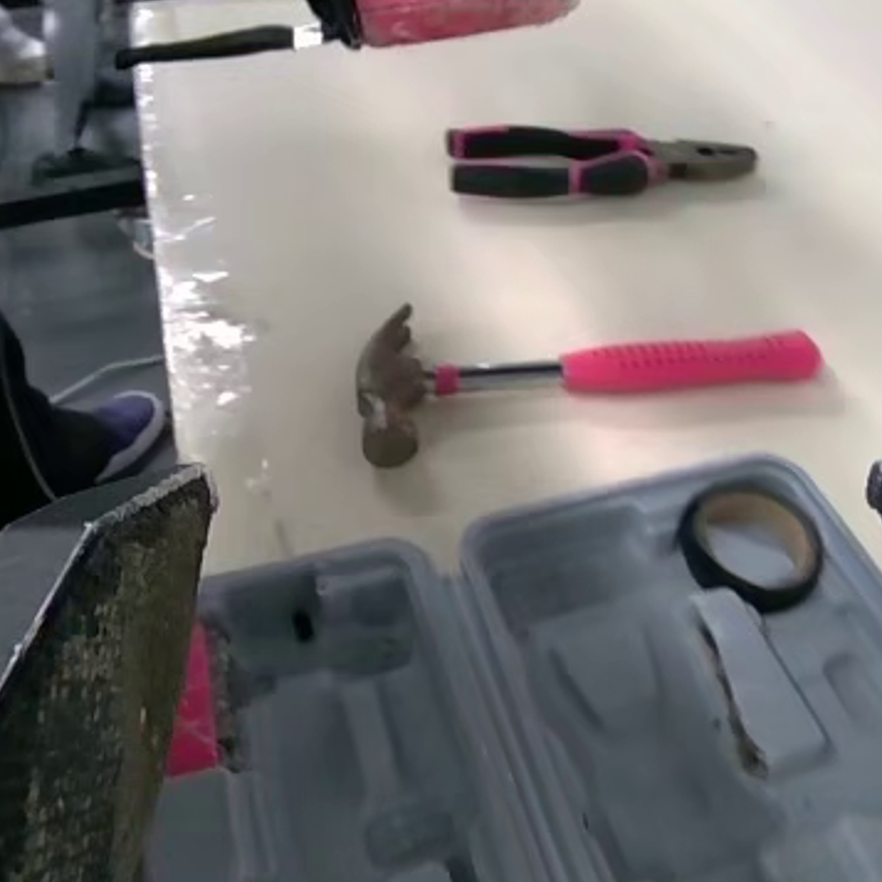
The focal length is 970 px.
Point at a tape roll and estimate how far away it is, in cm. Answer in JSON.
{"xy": [742, 505], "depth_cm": 30.8}
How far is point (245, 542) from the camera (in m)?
0.32
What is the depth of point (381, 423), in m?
0.34
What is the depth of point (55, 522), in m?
0.07
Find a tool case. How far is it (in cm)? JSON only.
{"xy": [495, 814], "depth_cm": 23.9}
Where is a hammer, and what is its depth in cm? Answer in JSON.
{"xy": [396, 381], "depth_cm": 35.8}
